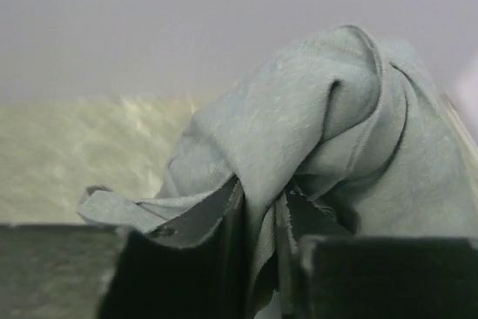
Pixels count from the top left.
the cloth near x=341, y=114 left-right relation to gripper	right
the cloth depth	12.2 cm
